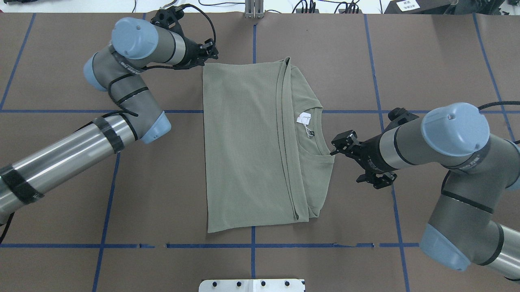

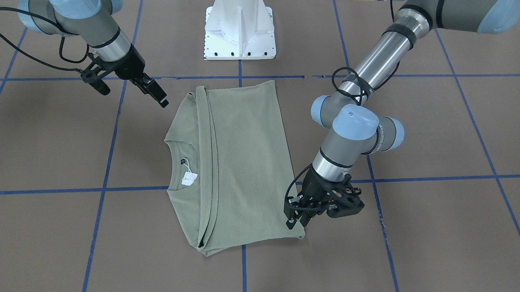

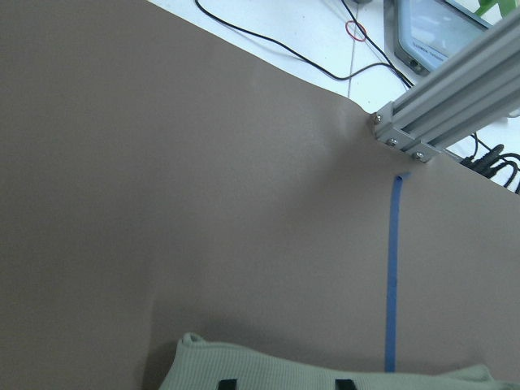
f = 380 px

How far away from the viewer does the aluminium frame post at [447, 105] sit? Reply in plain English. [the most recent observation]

30.6 cm, roughly.

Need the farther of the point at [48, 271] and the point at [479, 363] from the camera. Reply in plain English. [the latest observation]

Looks like the point at [479, 363].

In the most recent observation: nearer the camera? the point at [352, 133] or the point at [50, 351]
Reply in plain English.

Going with the point at [50, 351].

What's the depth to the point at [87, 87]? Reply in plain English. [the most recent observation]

It's about 25.4 cm away.

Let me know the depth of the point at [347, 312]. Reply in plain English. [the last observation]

27.7 cm from the camera.

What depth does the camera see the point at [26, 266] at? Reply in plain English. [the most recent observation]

I'd estimate 20.0 cm.

